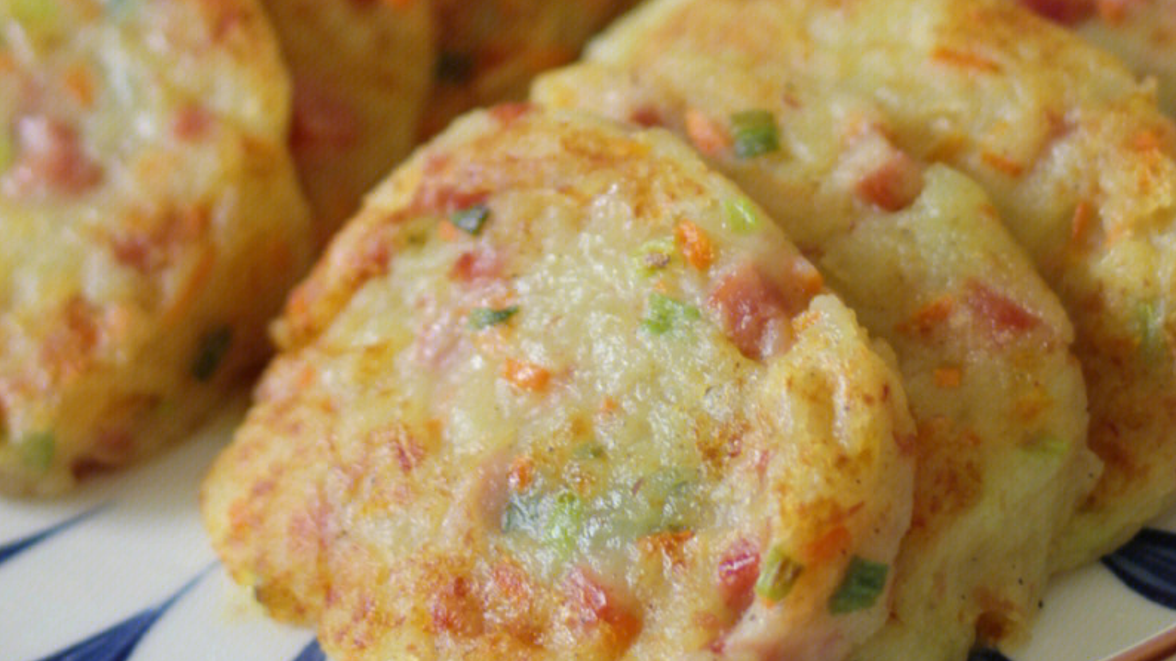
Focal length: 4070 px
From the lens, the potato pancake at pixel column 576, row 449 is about 41.5 cm away.
